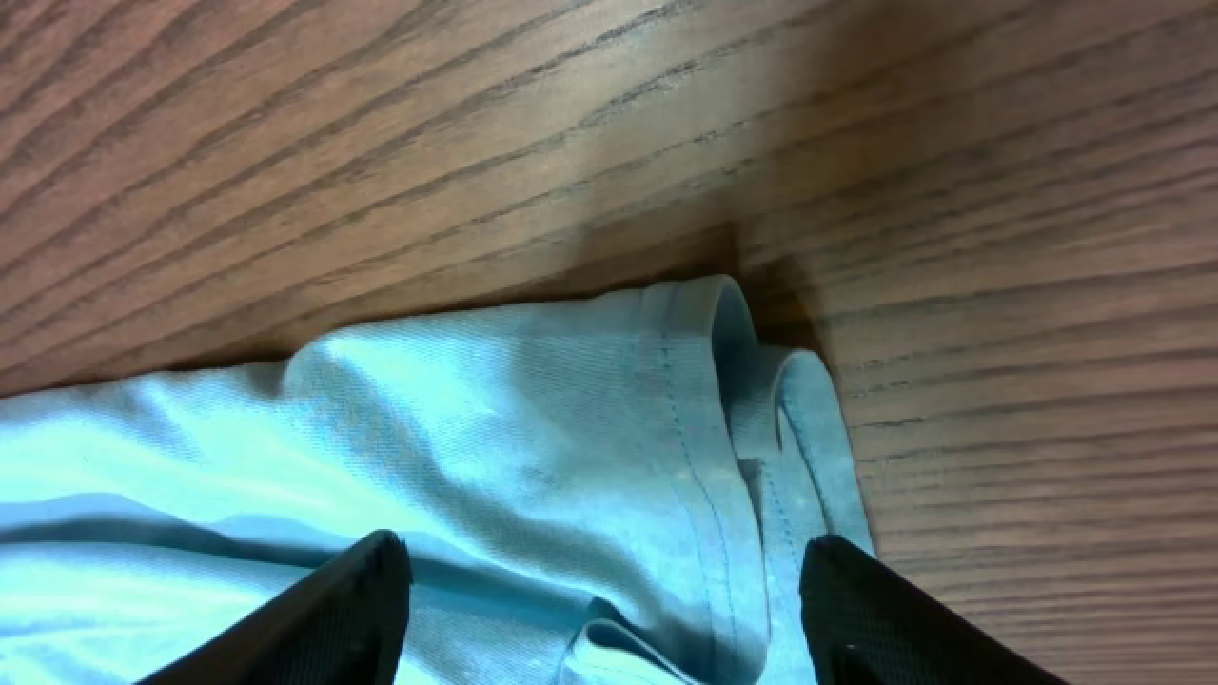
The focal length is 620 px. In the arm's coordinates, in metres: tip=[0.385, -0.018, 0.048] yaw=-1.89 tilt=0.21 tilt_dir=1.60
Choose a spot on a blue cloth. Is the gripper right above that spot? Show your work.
Blue cloth: pixel (594, 450)
Where the gripper would land: (634, 441)
Error right in the picture ≈ -0.009 m
Error up in the picture ≈ -0.008 m
Picture right, in the arm's axes = (cos(yaw), sin(yaw)) = (cos(-1.89), sin(-1.89)) = (-0.314, -0.949)
Picture up, in the arm's axes = (-sin(yaw), cos(yaw)) = (0.949, -0.314)
Move = error right × picture right + error up × picture up = -0.009 × (-0.314, -0.949) + (-0.008) × (0.949, -0.314) = (-0.005, 0.011) m
Goal = tip + move = (0.385, -0.018) + (-0.005, 0.011) = (0.380, -0.007) m
Length of the move = √((-0.005)² + 0.011²) = 0.012 m
Lined up (within 0.02 m)? 0.012 < 0.02, so yes
